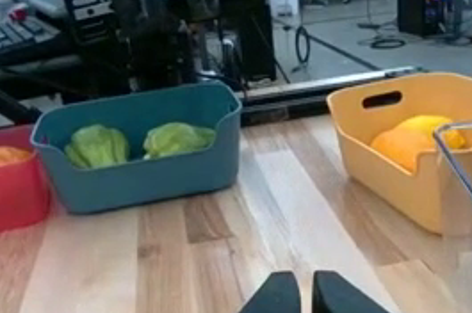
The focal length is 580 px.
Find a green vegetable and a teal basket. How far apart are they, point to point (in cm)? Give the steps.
Green vegetable: pixel (97, 150), depth ≈ 59.1 cm
Teal basket: pixel (145, 180), depth ≈ 55.6 cm
Offset in the image plane ≈ 6.4 cm
Depth offset = 59.1 − 55.6 = 3.5 cm
Straight-line distance = √(offset in the image plane² + depth offset²) = √(6.4² + 3.5²) = 7.3 cm
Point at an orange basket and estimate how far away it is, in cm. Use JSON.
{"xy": [371, 107], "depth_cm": 58.8}
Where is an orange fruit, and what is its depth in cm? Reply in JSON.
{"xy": [398, 144], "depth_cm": 50.7}
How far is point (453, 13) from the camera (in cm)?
487.6
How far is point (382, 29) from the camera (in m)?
5.309
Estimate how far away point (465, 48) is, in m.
4.498
